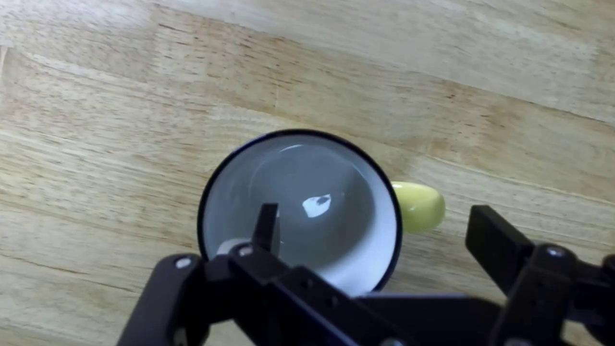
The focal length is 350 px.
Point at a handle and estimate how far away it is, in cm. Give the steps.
Position in the image: (419, 206)
Edge pixels: (416, 183), (427, 231)
Span in pixels = sqrt((427 - 416)**2 + (231 - 183)**2) = 49 px
True span ~ 2.8 cm
Depth = focal length * true span / span in pixels = 350 * 2.8 / 49 = 20.0 cm
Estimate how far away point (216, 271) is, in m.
0.112
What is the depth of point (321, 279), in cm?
9.3
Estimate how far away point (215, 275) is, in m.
0.110
